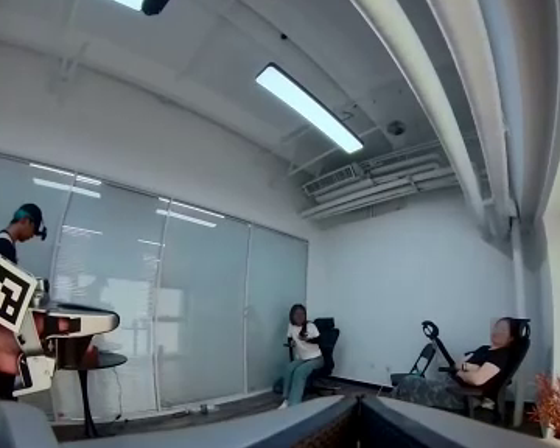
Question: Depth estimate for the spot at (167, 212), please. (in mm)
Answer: 2900 millimetres

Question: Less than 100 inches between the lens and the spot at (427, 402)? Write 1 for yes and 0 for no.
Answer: 1

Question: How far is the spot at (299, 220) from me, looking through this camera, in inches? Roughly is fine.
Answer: 158 inches

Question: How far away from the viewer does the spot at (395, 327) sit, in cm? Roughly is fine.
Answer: 256 centimetres

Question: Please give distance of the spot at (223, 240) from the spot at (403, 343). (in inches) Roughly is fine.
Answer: 106 inches

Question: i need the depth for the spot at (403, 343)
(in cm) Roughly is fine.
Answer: 241 centimetres

